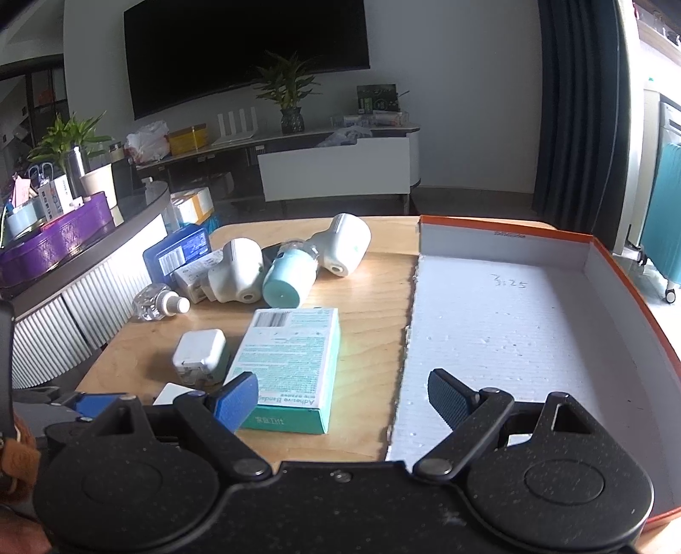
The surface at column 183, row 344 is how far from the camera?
21.5cm
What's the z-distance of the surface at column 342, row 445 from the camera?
18.1cm
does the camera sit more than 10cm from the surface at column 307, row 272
Yes
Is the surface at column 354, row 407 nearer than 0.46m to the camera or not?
Yes
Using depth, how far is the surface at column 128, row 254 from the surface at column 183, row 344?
45.7cm
